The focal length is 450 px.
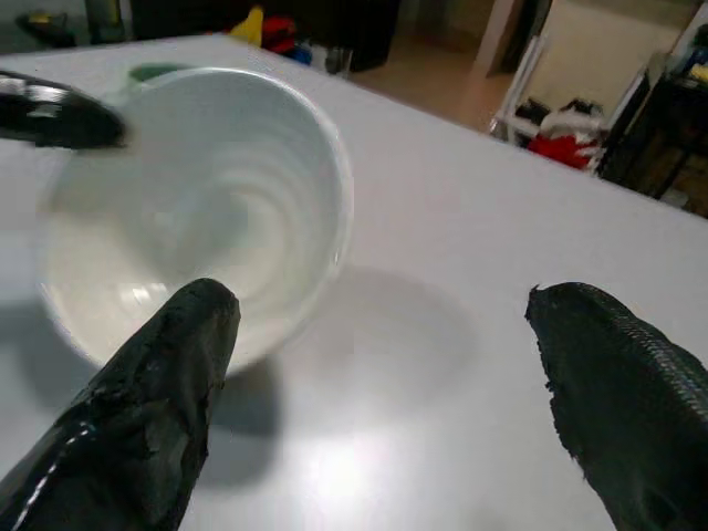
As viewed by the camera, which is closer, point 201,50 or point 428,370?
point 428,370

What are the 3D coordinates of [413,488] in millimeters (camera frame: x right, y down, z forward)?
(30, 114, 227)

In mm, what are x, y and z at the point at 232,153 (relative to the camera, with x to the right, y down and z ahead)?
(-66, -59, 244)

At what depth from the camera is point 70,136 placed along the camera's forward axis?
204 mm

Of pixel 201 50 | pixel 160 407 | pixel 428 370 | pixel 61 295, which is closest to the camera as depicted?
pixel 160 407

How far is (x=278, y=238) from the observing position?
0.805ft

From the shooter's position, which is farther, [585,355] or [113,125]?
[113,125]

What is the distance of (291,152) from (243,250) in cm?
6.2

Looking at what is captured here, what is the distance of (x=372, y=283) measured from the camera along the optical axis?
1.113 ft

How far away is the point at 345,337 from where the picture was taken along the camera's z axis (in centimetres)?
29.6

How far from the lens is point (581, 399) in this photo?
0.08m

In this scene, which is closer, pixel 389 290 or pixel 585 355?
pixel 585 355

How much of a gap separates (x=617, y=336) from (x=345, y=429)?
0.20 m

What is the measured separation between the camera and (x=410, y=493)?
0.23m

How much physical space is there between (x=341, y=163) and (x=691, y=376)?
0.16 meters

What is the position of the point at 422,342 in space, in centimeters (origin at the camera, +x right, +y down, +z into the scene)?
(4.6, 5.4, 30.3)

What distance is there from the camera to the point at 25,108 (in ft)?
0.62

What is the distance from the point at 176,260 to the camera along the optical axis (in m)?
0.25

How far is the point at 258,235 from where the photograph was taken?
250 millimetres

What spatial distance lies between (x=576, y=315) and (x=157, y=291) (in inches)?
8.70

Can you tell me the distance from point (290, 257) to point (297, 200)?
3.0 centimetres

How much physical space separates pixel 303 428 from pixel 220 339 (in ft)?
0.56

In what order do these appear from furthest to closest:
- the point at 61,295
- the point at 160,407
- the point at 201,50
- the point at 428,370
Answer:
the point at 201,50, the point at 428,370, the point at 61,295, the point at 160,407
